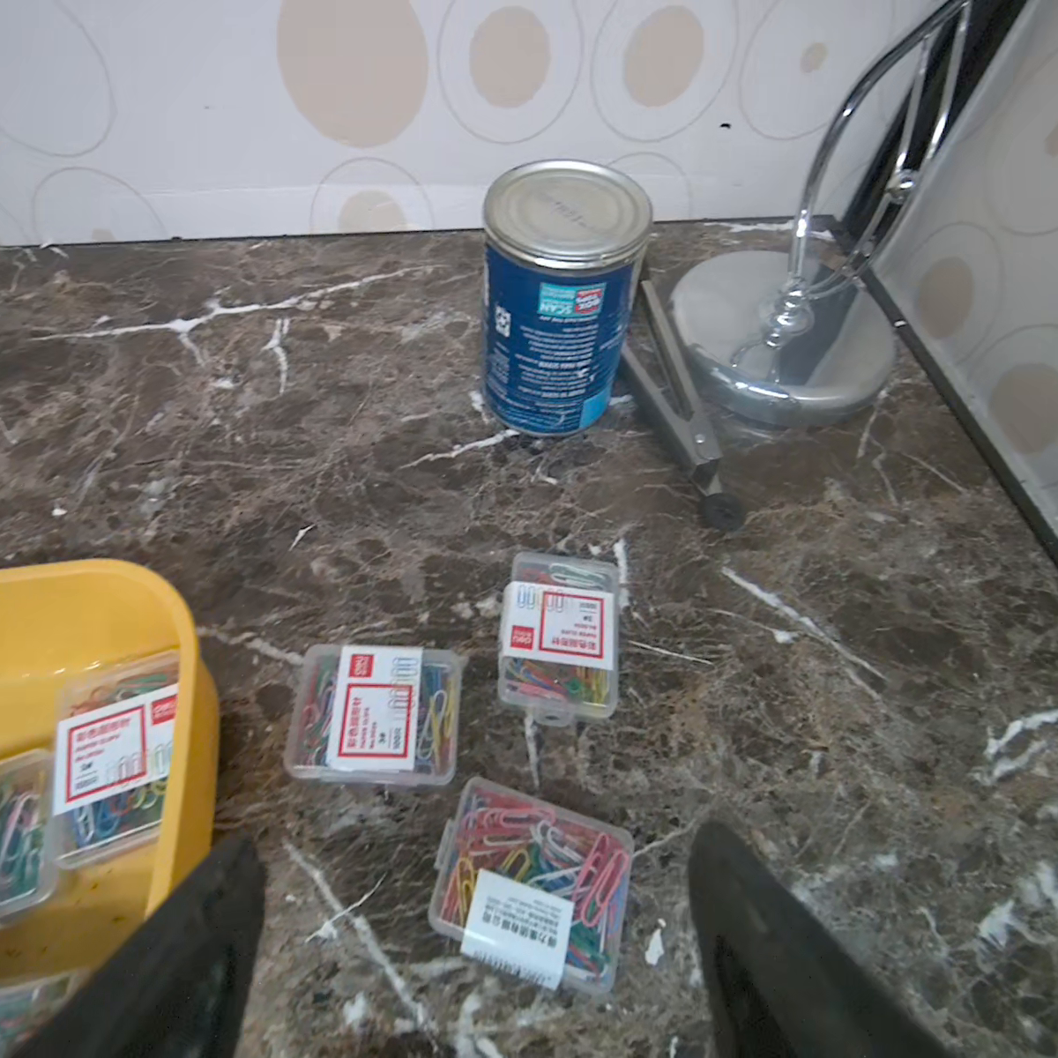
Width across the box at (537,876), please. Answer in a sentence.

The breadth of the box at (537,876) is about 70 mm.

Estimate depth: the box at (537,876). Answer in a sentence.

The depth of the box at (537,876) is 218 mm.

